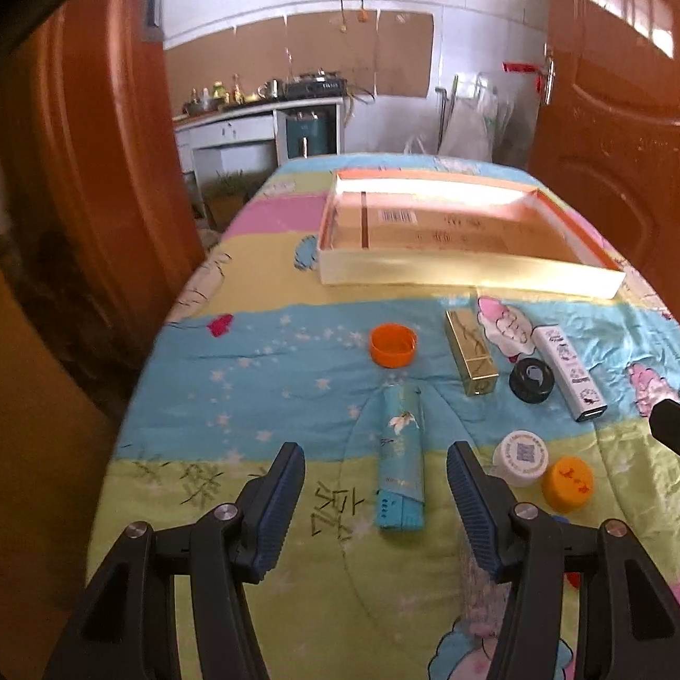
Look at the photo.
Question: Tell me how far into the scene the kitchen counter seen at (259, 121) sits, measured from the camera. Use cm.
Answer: 119.4 centimeters

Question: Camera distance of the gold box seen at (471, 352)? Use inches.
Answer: 7.6 inches

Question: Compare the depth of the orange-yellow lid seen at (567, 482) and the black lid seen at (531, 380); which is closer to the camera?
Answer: The orange-yellow lid

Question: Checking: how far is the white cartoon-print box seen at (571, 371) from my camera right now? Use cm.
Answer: 19.0 centimeters

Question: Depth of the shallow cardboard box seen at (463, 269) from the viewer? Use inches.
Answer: 9.7 inches

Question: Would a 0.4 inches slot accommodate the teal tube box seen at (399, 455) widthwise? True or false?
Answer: False

